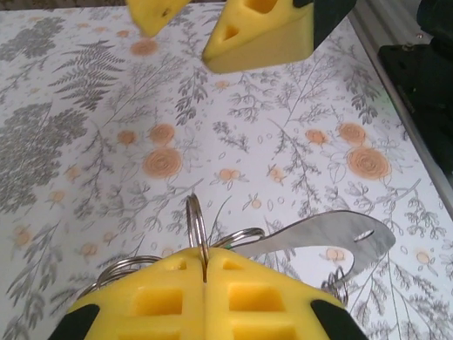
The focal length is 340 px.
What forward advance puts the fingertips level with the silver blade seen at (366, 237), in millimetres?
145 mm
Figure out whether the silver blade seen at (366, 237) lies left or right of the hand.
right
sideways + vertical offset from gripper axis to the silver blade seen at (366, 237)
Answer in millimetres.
right: 136 mm, down: 121 mm
